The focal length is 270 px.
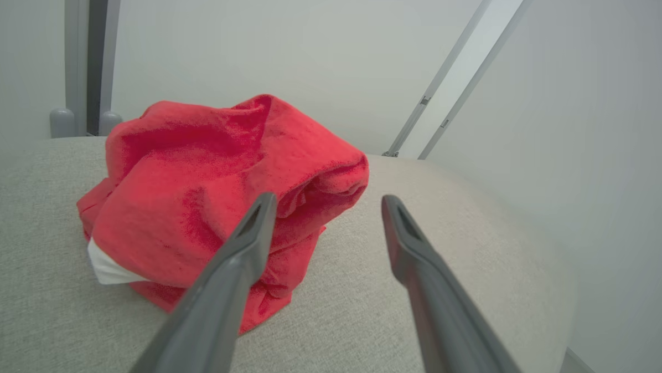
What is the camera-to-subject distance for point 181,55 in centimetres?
56.1

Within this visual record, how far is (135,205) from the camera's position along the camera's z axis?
0.148m

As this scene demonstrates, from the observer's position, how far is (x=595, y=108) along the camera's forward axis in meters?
0.679

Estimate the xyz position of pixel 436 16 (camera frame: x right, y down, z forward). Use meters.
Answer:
(0.362, -0.583, 0.915)

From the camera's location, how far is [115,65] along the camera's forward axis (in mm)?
504

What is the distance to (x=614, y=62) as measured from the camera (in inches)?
25.35

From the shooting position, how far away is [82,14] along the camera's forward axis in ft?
1.414

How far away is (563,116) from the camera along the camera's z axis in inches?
29.00

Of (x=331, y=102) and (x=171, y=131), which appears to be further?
(x=331, y=102)

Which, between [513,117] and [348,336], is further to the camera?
[513,117]

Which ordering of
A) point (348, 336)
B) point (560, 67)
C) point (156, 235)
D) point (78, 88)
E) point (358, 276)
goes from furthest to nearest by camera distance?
point (560, 67) > point (78, 88) > point (358, 276) > point (348, 336) > point (156, 235)

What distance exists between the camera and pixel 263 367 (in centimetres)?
17.8

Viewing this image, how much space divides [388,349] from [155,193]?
210mm

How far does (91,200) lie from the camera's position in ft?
0.608

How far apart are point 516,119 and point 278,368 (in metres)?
0.939

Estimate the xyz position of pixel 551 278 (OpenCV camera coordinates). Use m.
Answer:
(0.432, 0.180, 0.514)

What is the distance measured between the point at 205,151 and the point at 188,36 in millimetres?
519

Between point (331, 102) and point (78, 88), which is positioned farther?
point (331, 102)

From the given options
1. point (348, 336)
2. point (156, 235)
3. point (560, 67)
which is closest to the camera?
point (156, 235)

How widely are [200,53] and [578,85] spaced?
968 mm

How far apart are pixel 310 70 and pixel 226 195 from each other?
700 millimetres

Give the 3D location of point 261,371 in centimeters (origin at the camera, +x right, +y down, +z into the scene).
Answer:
(-4.6, 12.2, 17.6)

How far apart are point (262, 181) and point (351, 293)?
0.525 ft
